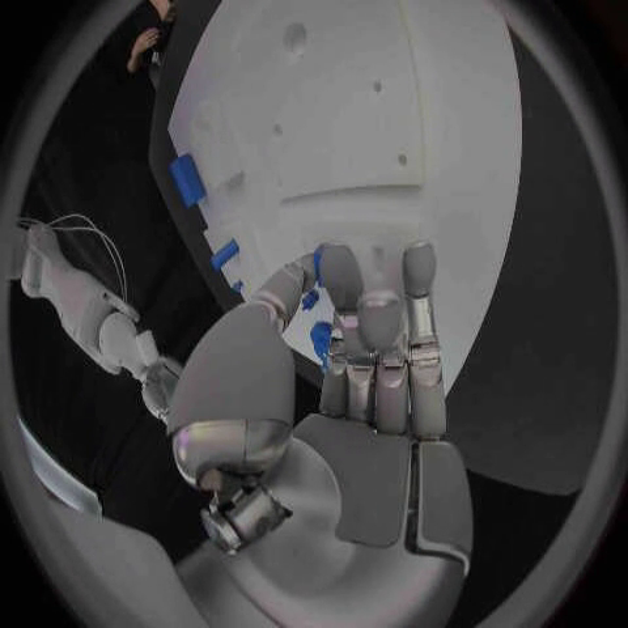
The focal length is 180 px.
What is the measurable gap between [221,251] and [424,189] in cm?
20.9

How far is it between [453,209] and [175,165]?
0.29m

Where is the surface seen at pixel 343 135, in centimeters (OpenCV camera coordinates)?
(1.5, -8.1, 8.1)

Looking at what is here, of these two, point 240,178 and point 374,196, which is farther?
point 240,178

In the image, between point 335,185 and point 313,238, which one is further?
point 313,238

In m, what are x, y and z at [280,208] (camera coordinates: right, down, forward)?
(-0.031, -0.076, 0.146)

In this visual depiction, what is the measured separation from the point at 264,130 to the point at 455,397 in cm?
27.8

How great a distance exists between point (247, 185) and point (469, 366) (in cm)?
25.2

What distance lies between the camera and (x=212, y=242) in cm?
25.7

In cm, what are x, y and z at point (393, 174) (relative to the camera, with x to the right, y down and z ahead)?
(4.1, -6.0, 7.9)

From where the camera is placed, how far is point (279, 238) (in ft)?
0.56

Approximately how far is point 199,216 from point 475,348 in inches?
17.15

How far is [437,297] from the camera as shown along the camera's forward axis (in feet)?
0.36

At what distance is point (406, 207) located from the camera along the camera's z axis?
0.297ft

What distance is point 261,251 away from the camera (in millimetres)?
202

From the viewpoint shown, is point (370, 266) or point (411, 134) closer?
point (411, 134)

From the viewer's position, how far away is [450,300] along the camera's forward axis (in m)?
0.10

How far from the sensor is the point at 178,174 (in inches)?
6.51

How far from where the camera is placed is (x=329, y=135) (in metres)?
0.08

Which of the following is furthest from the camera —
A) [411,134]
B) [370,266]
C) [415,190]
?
[370,266]

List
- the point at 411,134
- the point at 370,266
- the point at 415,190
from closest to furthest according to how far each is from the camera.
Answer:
the point at 411,134, the point at 415,190, the point at 370,266

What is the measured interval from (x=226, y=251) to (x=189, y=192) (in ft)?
0.31

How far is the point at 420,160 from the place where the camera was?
6.7cm
